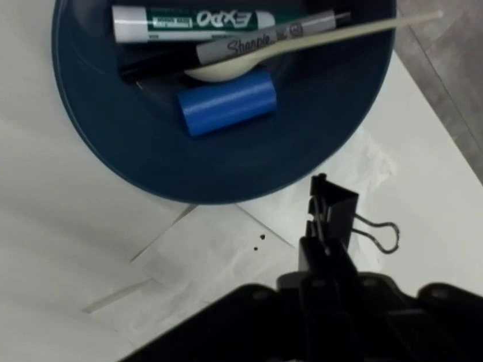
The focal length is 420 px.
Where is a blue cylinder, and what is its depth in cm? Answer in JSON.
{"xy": [227, 104], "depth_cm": 27.1}
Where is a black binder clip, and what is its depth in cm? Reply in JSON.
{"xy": [344, 211], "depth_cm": 16.3}
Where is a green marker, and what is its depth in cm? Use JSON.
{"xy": [197, 24], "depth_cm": 24.0}
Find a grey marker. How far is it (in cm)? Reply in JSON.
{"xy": [278, 34], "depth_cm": 24.2}
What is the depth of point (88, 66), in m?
0.23
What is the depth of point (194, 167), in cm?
28.1
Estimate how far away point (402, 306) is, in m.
0.11
